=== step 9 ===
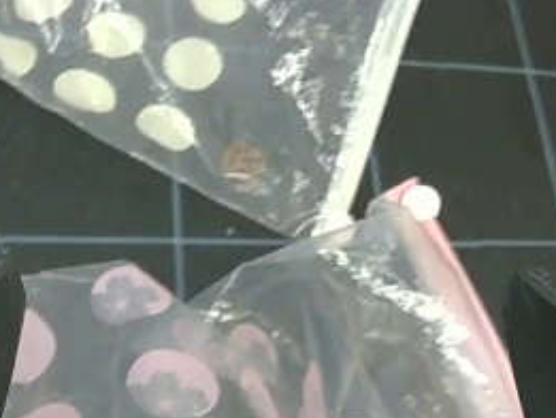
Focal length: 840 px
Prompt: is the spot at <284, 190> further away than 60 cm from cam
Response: No

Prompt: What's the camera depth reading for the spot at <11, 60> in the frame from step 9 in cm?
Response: 39.7 cm

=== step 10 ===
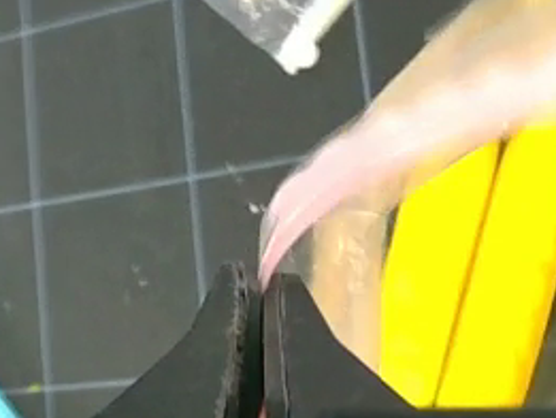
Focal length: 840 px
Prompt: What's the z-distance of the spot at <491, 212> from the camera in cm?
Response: 36.8 cm

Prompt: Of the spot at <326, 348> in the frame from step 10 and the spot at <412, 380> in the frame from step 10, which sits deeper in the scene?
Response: The spot at <412, 380> in the frame from step 10

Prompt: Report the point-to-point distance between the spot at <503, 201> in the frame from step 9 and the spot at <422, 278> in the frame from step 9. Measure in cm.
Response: 14.9 cm

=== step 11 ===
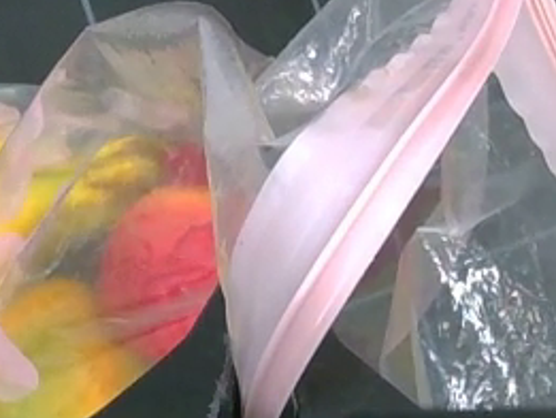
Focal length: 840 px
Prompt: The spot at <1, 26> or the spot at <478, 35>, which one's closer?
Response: The spot at <478, 35>

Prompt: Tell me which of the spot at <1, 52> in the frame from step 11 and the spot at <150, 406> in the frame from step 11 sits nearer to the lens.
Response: The spot at <150, 406> in the frame from step 11

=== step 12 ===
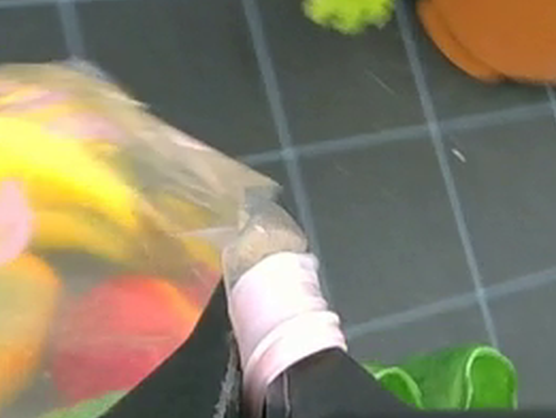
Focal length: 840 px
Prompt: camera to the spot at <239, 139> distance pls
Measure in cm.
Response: 47.7 cm

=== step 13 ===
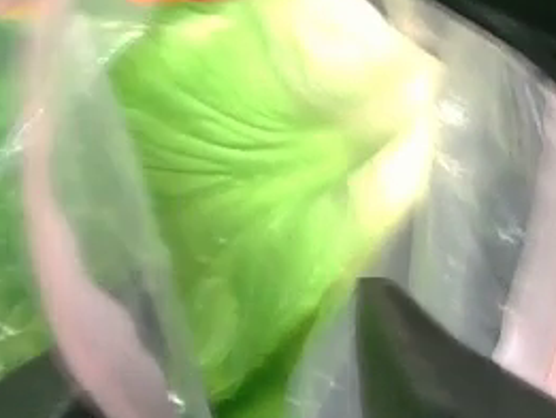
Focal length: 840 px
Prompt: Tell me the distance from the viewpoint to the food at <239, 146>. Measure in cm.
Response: 19.1 cm

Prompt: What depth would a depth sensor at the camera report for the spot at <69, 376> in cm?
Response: 9.9 cm

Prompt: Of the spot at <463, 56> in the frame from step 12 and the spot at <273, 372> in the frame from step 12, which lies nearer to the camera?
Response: The spot at <273, 372> in the frame from step 12

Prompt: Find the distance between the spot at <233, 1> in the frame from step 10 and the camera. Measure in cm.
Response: 45.9 cm

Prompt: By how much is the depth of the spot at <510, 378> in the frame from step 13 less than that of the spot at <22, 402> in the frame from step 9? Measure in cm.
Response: 22.8 cm

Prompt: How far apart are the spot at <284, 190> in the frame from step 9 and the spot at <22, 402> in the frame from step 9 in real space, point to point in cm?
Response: 15.8 cm

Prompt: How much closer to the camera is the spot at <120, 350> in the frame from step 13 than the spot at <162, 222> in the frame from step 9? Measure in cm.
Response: 28.3 cm

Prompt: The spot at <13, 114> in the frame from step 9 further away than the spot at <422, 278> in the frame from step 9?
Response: Yes

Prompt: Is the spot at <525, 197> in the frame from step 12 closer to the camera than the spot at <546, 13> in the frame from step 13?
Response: No

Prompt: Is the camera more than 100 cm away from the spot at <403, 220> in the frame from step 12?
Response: No

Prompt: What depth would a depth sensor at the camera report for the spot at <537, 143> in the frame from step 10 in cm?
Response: 36.9 cm

